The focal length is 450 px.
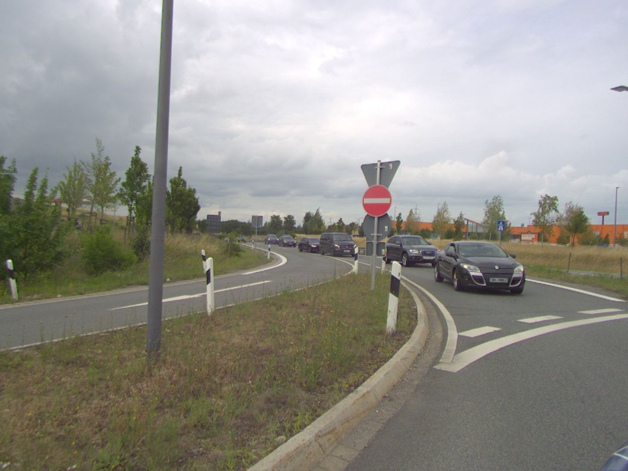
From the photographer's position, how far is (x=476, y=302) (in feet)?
34.1

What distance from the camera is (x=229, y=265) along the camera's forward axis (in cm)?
2278

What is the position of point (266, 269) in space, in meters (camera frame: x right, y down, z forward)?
(-2.28, 1.55, 21.03)

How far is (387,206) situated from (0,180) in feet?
40.2

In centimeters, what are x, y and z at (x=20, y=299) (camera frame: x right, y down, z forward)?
(-750, 157, 1073)

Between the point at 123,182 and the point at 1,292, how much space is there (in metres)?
20.7

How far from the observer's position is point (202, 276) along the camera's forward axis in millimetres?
17603

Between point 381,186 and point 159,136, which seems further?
point 381,186

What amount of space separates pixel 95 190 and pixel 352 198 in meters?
19.7

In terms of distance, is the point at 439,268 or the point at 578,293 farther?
the point at 439,268

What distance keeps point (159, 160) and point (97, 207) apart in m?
24.4

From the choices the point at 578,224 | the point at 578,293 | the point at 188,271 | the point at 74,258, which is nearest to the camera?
the point at 578,293

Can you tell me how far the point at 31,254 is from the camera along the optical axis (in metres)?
14.3

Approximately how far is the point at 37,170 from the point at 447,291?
1394 centimetres

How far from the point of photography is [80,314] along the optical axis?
27.5 feet

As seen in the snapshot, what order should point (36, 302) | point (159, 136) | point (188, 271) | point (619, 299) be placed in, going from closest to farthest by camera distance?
point (159, 136) < point (36, 302) < point (619, 299) < point (188, 271)

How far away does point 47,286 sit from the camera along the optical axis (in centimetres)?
1316

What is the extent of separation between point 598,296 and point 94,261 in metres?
16.6

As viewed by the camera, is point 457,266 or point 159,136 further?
point 457,266

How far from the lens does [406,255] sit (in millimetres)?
24359

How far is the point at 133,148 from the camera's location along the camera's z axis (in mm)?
29530

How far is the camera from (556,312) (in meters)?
9.48

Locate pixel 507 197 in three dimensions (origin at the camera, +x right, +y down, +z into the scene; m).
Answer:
(22.75, -4.30, 55.57)
